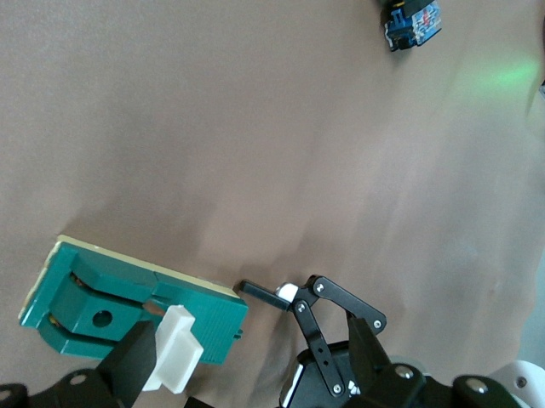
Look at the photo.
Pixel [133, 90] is 0.0 centimeters above the tabletop.
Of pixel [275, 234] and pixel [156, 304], pixel [156, 304] is higher.
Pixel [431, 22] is 2.9 centimeters above the tabletop.
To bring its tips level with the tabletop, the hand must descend 7.5 centimeters.
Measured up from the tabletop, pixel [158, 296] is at 3.7 centimeters.
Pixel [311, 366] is 4.7 centimeters above the tabletop.
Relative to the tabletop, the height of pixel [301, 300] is 3.3 centimeters.
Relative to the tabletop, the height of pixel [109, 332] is 4.6 centimeters.
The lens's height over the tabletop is 20.9 centimeters.
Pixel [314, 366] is 4.8 centimeters above the tabletop.
